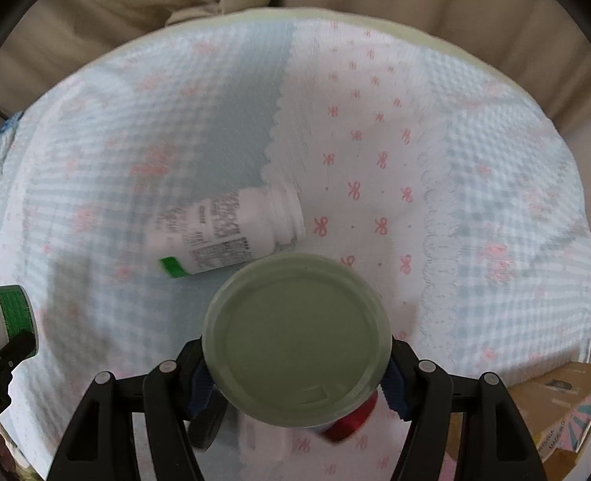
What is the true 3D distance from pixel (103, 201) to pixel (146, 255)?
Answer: 9.7 cm.
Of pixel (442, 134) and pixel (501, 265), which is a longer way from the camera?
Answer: Pixel (442, 134).
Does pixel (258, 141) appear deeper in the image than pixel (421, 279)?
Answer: Yes.
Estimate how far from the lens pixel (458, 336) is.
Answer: 16.2 cm.
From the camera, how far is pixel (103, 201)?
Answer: 20.0 cm.
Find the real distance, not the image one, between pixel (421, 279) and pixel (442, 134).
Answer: 16.3 cm.
